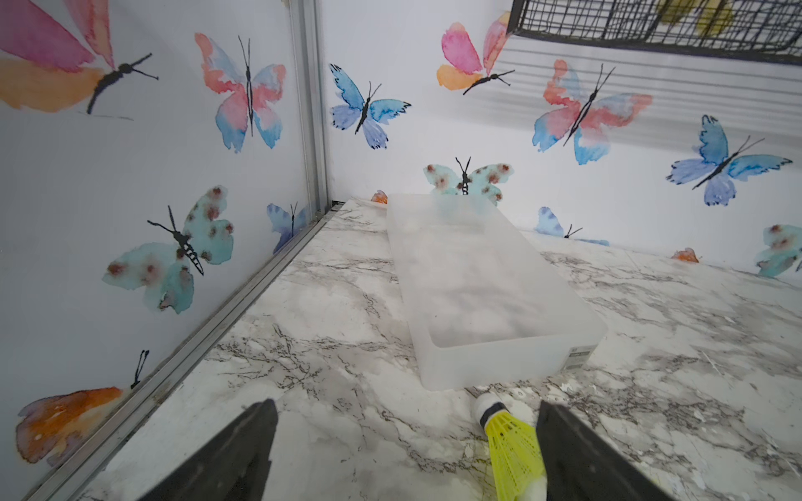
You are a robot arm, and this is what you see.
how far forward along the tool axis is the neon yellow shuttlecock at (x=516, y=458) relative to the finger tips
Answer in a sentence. The axial distance from the jaws to the neon yellow shuttlecock at (x=516, y=458) is 47 mm.
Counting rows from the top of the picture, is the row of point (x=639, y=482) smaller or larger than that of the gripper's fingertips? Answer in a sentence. The row number is larger for point (x=639, y=482).
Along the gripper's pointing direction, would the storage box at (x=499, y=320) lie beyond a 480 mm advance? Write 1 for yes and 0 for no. 0
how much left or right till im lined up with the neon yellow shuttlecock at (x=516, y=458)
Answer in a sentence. The off-center distance of the neon yellow shuttlecock at (x=516, y=458) from the gripper centerline is 74 mm to the right.
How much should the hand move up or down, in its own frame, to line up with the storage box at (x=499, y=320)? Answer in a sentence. The up/down move of the end effector in its own frame that lines it up with the storage box at (x=499, y=320) is 122 mm down.
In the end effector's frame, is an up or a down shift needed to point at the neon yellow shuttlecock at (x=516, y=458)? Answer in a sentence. In the end effector's frame, pointing straight at the neon yellow shuttlecock at (x=516, y=458) requires the gripper to move down.
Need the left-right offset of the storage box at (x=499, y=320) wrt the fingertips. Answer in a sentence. Compared with the fingertips, the storage box at (x=499, y=320) sits off to the side by 110 mm to the right.
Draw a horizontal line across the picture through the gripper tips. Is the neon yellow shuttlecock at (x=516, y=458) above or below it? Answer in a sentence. In the picture, the neon yellow shuttlecock at (x=516, y=458) is below the gripper tips.
